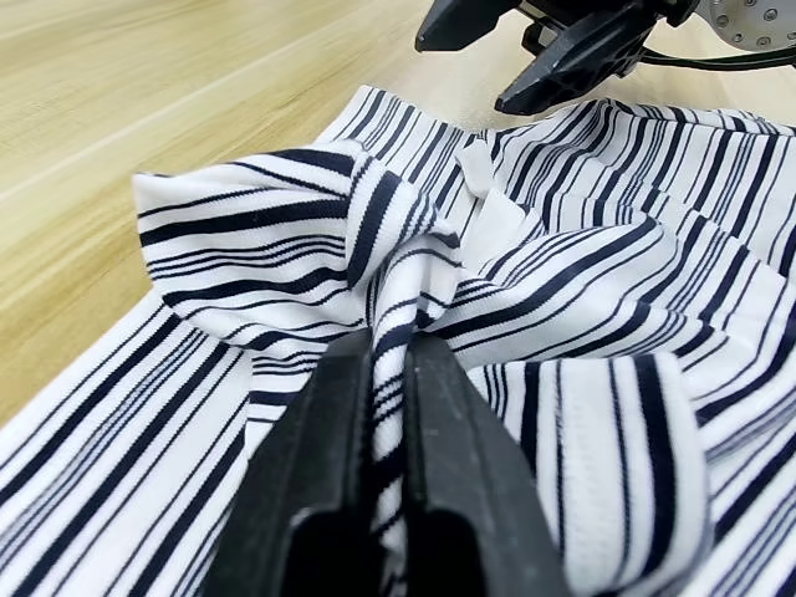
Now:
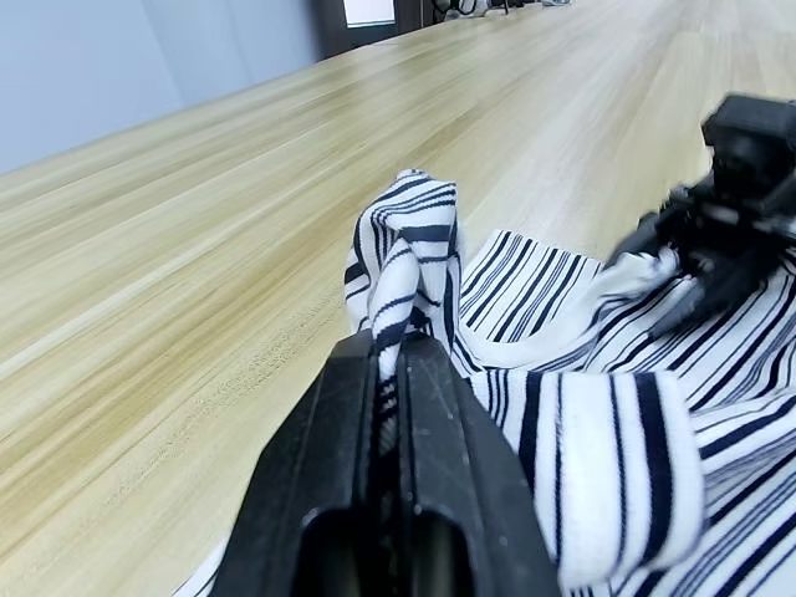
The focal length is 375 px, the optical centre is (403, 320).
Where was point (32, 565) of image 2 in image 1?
out of view
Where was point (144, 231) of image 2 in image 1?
out of view
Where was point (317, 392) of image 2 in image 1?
on the gripper
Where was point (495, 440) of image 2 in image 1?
on the gripper
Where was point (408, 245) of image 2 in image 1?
moved
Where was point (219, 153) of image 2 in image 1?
out of view
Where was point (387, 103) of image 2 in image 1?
out of view
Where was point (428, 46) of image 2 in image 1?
out of view
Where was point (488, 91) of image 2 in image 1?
out of view
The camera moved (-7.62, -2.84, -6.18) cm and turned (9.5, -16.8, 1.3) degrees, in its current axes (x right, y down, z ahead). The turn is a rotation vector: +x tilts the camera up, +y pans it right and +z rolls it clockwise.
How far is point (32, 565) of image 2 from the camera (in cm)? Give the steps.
Same point in image 1: out of view, so can't triangulate
Depth by eye ≈ 15.5 cm
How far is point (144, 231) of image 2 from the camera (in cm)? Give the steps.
Same point in image 1: out of view, so can't triangulate
Depth by eye ≈ 37.1 cm
